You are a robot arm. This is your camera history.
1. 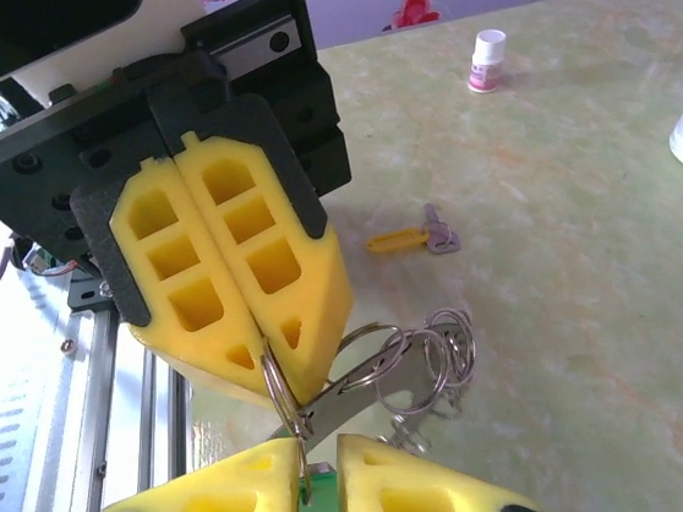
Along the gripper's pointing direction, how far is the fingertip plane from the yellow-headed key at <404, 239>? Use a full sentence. Measured along the approach axis, the fingertips are short of the yellow-headed key at <404, 239> by 271 millimetres.
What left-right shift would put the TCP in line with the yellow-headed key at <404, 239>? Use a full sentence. The TCP must translate sideways to align with the yellow-headed key at <404, 239>, by 70 millimetres right.
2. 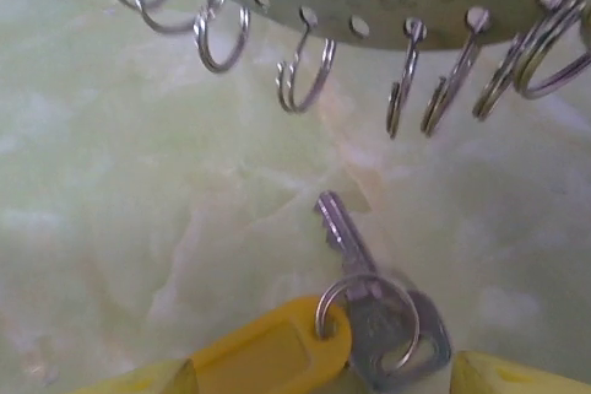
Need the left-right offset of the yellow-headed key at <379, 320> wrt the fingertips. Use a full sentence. The left/right displacement of the yellow-headed key at <379, 320> relative to the tool tip is 14 millimetres right.
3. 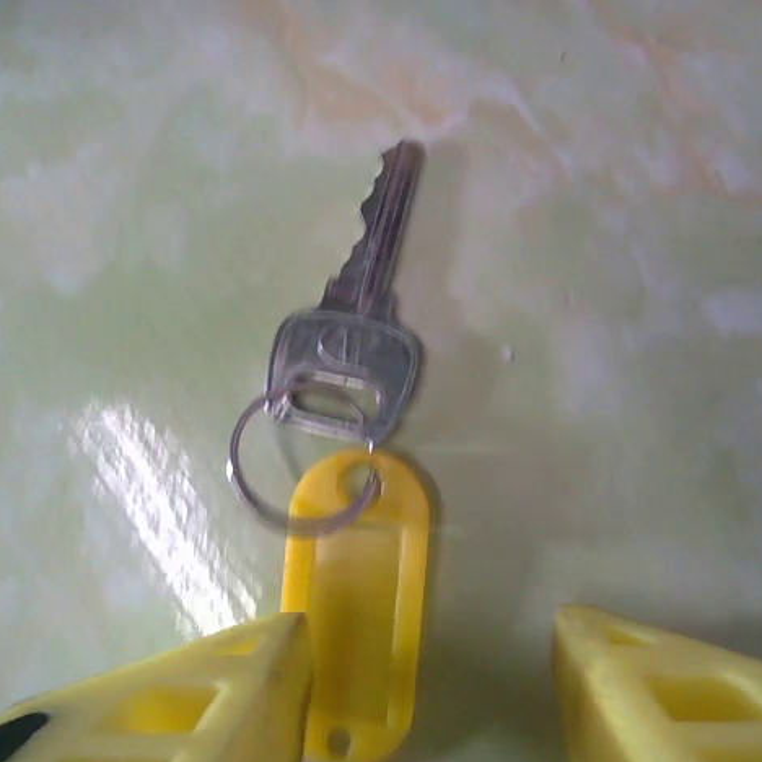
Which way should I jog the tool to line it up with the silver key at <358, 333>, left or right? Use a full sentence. Measured against the claw, the silver key at <358, 333> lies left.
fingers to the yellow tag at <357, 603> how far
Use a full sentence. The yellow tag at <357, 603> sits 14 millimetres from the gripper's fingertips.
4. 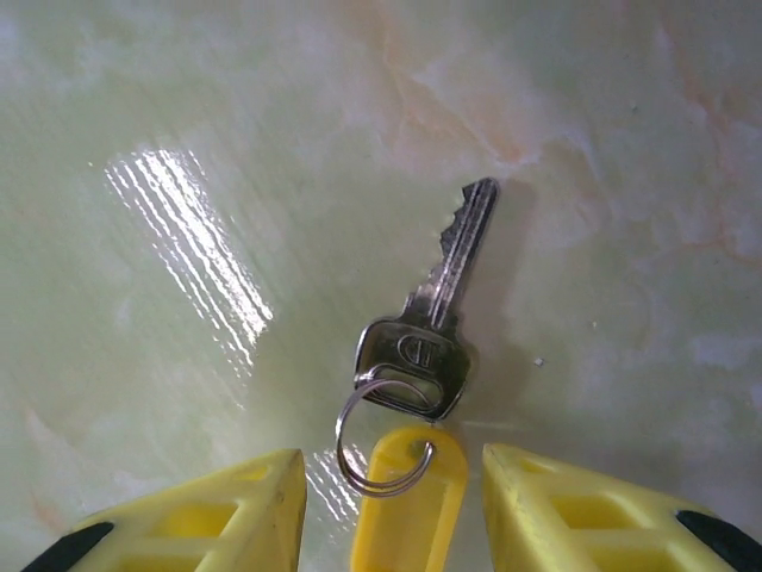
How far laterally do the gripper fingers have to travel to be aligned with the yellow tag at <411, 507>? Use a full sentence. The lateral shift required before the jaws line up with the yellow tag at <411, 507> is 4 millimetres right.
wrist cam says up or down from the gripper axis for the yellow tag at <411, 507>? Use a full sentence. The gripper, to aim squarely at the yellow tag at <411, 507>, must move in the image down.
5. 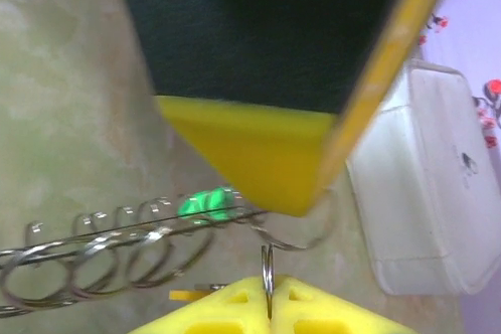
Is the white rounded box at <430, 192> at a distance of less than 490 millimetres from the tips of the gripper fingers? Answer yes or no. yes
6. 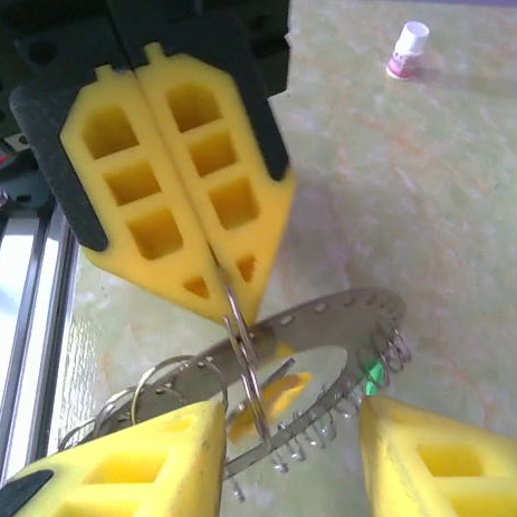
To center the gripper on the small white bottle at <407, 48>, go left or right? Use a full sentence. For alignment with the small white bottle at <407, 48>, the direction of travel is right.
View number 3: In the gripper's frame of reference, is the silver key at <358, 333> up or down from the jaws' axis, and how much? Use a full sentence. For the arm to point straight at the silver key at <358, 333>, its up/down shift in the gripper's own frame is 37 millimetres up.
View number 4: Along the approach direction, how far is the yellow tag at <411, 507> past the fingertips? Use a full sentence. Along the gripper's pointing direction, the yellow tag at <411, 507> lies ahead of the fingertips by 5 millimetres.
